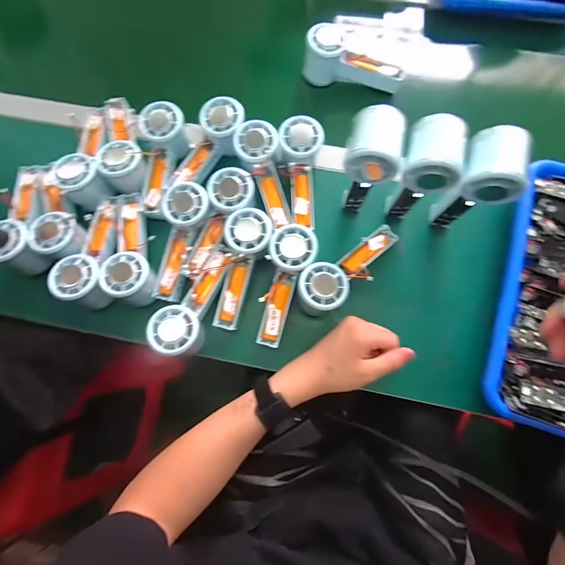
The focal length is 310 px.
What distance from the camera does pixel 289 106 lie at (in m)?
0.848

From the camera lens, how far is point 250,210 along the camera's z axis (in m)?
0.389

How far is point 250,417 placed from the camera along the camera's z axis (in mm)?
349

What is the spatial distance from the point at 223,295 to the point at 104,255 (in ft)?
0.541

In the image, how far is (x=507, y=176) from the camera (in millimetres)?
301

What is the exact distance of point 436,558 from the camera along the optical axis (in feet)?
1.278

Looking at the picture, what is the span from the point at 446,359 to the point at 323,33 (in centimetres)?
49.3

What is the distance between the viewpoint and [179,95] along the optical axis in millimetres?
756

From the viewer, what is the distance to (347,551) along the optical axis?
37.5 cm

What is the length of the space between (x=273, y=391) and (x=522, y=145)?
1.185ft

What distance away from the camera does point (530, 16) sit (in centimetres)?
52.4

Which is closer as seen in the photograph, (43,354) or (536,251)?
(536,251)

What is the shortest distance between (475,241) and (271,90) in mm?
669

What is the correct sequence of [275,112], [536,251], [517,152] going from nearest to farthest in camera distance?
1. [517,152]
2. [536,251]
3. [275,112]

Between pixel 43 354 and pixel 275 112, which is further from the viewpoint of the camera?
pixel 275 112

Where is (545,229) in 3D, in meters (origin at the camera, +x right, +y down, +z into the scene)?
(0.329, -0.066, 0.392)

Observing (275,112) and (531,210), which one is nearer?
(531,210)

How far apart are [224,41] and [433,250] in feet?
2.337

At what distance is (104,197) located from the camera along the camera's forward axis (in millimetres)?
441

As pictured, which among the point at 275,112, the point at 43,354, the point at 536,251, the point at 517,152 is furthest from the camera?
the point at 275,112

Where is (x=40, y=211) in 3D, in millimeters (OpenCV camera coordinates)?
(-332, -98, 432)

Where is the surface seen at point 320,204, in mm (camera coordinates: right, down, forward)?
(59, -119, 481)

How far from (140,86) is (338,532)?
2.953 feet
